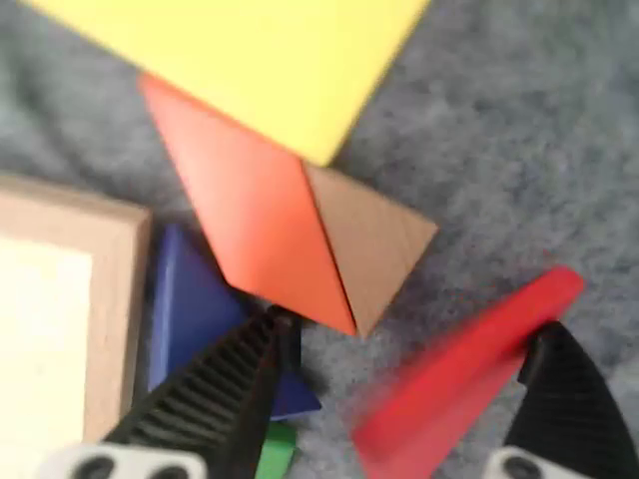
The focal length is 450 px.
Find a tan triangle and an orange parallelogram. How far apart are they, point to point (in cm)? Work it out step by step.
Tan triangle: pixel (369, 249), depth ≈ 10.8 cm
Orange parallelogram: pixel (256, 235), depth ≈ 10.6 cm
Gap in the image plane ≈ 2.7 cm
Depth gap = 10.8 − 10.6 = 0.2 cm
Straight-line distance = √(gap in the image plane² + depth gap²) = √(2.7² + 0.2²) = 2.7 cm
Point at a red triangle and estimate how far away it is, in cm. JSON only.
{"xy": [464, 363], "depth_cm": 10.8}
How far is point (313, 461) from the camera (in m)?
0.143
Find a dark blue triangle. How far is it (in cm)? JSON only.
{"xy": [191, 310], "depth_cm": 11.0}
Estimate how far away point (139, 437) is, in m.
0.080
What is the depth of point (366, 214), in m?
0.105
